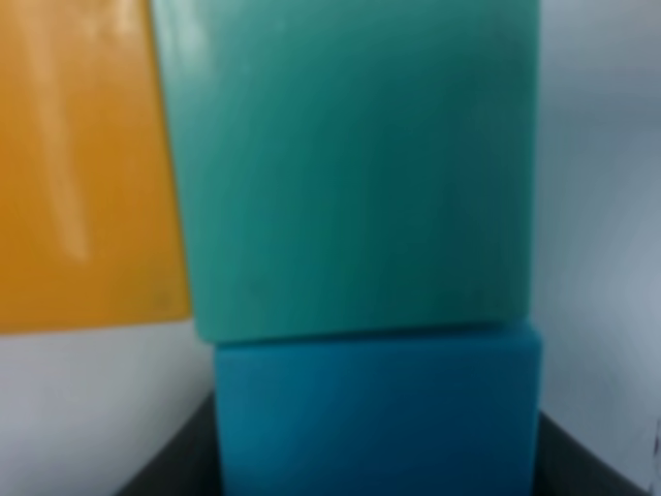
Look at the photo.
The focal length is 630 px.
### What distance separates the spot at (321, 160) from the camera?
8 cm

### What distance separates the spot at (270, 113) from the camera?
8 cm

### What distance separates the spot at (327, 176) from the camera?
8 cm

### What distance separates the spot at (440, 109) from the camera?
8 cm

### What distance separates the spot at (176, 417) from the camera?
11 cm

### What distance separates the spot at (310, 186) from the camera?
8 cm

